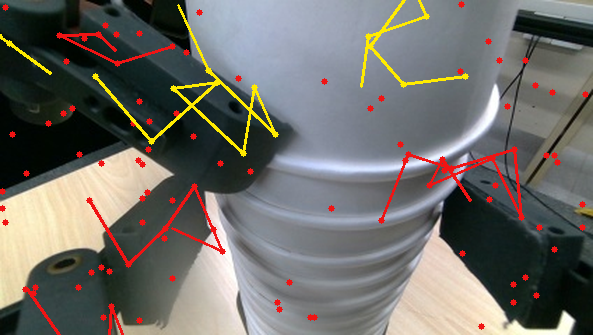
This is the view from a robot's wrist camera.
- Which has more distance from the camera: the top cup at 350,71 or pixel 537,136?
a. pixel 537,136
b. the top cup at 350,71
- a. pixel 537,136
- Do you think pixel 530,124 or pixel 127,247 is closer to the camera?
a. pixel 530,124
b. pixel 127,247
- b. pixel 127,247
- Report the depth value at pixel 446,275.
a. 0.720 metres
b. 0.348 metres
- b. 0.348 metres
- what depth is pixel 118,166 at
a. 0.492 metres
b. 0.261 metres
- a. 0.492 metres
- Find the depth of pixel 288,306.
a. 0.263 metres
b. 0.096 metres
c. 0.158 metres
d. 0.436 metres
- b. 0.096 metres
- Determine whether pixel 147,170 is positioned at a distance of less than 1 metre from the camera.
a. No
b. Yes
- b. Yes
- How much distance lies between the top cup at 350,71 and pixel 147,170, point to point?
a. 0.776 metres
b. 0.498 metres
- b. 0.498 metres
